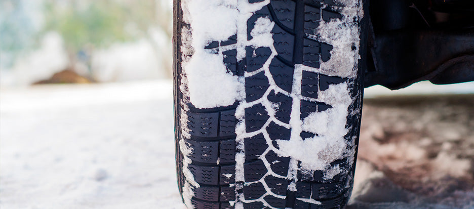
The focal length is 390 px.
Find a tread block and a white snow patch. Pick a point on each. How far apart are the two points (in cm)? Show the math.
Tread block: pixel (283, 43), depth ~ 40.8 cm
White snow patch: pixel (324, 130), depth ~ 42.7 cm
Offset across the image ~ 10.4 cm
Depth offset = 42.7 - 40.8 = 1.9 cm
Distance = sqrt(offset across the image**2 + depth offset**2) = sqrt(10.4**2 + 1.9**2) = 10.6 cm
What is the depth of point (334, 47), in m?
0.412
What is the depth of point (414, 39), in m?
0.498
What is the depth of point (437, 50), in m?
0.484
